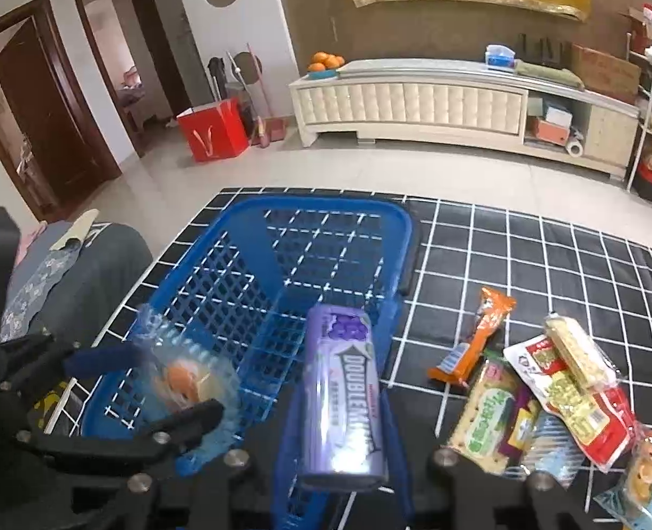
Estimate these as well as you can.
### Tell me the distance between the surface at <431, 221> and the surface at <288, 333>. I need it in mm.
~234 mm

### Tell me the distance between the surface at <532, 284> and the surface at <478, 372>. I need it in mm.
~137 mm

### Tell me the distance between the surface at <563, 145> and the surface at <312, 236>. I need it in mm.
~1469 mm

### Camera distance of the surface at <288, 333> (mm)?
The camera is 327 mm from the surface at <288, 333>.

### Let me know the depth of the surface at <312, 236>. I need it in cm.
Looks like 31.2 cm.

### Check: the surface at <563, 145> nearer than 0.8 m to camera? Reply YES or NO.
NO

